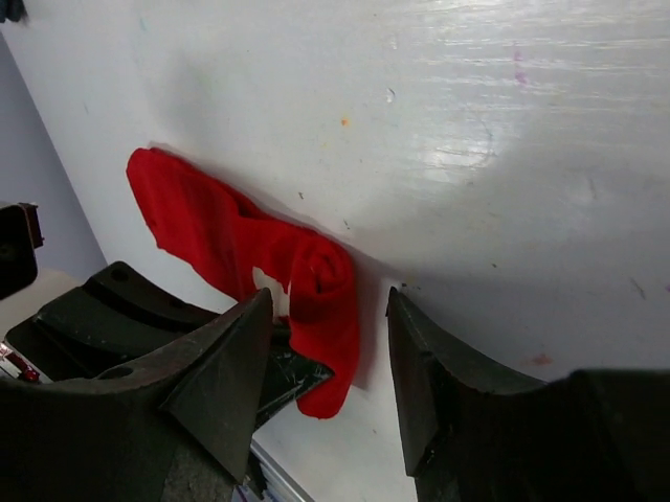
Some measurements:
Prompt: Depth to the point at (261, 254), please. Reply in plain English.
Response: That's 7.0 inches.

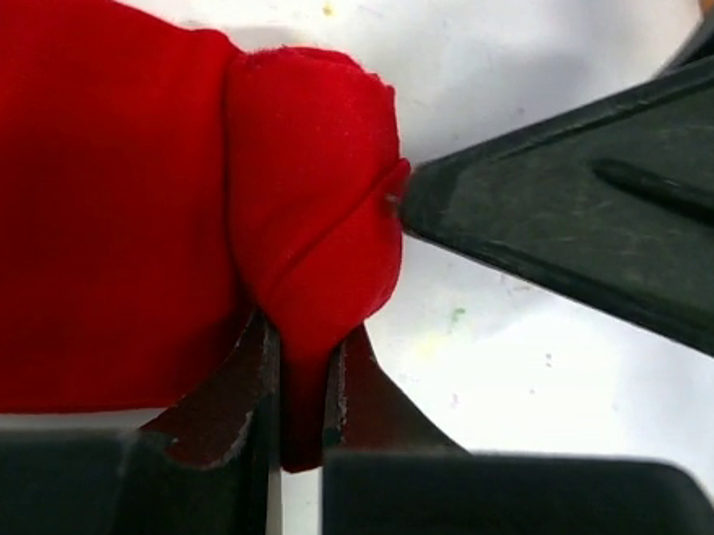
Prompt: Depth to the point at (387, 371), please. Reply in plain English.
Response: That's 7.9 inches.

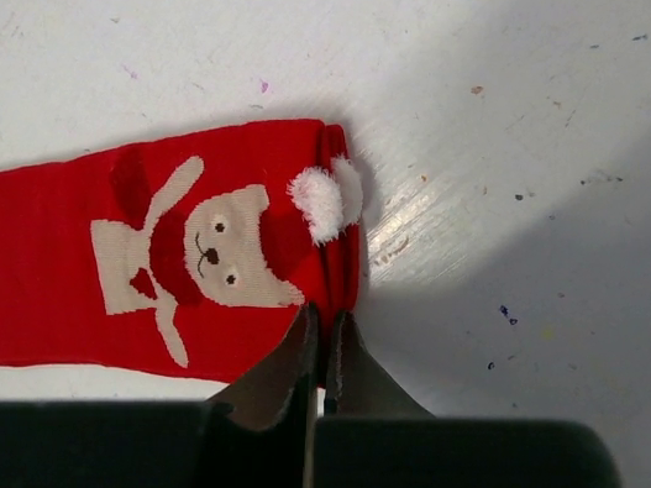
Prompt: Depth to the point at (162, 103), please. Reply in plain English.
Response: That's 6.9 inches.

